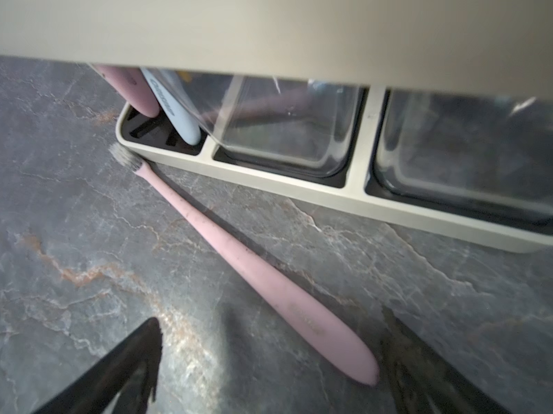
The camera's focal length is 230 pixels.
> In the photo, does the toothbrush holder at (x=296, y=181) appear to the left of the hand?
nope
> hmm, the pink toothbrush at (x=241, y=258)... left of my hand or right?
left
> In the gripper frame, where vertically is the toothbrush holder compared with the gripper's line of pointing in mm?
49mm up
> I'd like the distance from the camera to the toothbrush holder. Use mm.
105mm
